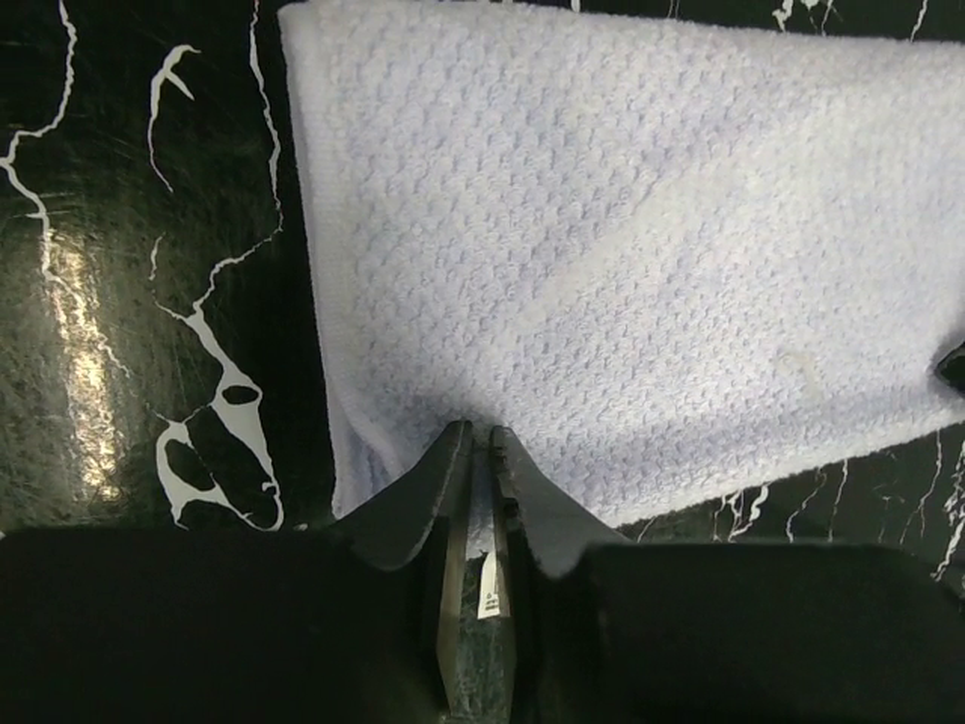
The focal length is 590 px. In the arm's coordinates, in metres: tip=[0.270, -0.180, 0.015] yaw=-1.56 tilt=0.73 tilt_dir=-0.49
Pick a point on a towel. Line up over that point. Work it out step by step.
Towel: pixel (661, 248)
Where the gripper would land: (477, 443)
Offset right in the picture ~ 0.050 m
Offset up in the picture ~ 0.048 m
Picture right, in the arm's axes = (cos(yaw), sin(yaw)) = (cos(-1.56), sin(-1.56)) = (0.011, -1.000)
Picture up, in the arm's axes = (-sin(yaw), cos(yaw)) = (1.000, 0.011)
Move = offset right * picture right + offset up * picture up = 0.050 * (0.011, -1.000) + 0.048 * (1.000, 0.011) = (0.049, -0.049) m
Goal = tip + move = (0.270, -0.180) + (0.049, -0.049) = (0.319, -0.229) m
Distance to move = sqrt(0.049**2 + (-0.049)**2) = 0.069 m
Already lined up (within 0.02 m)? 0.069 >= 0.02, so no
